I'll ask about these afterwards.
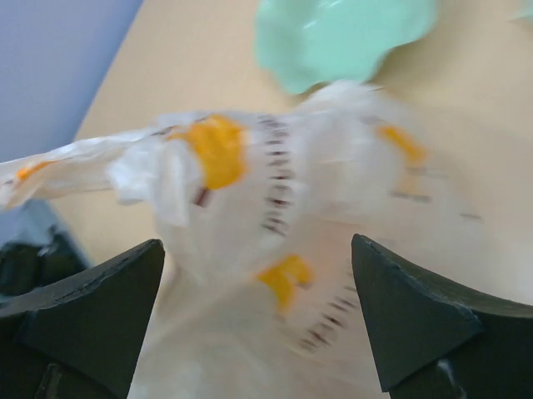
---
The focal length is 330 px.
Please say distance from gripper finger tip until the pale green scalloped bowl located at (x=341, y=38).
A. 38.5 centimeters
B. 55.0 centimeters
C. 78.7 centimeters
A. 38.5 centimeters
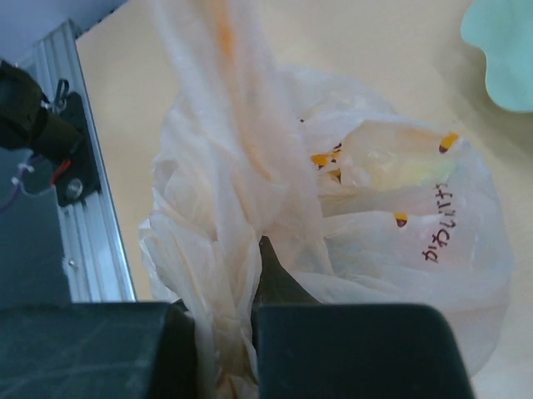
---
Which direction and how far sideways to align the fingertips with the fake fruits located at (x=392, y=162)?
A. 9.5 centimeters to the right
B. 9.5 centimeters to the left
A. 9.5 centimeters to the right
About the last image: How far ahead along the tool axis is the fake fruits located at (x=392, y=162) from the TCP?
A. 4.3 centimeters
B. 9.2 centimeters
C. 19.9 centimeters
B. 9.2 centimeters
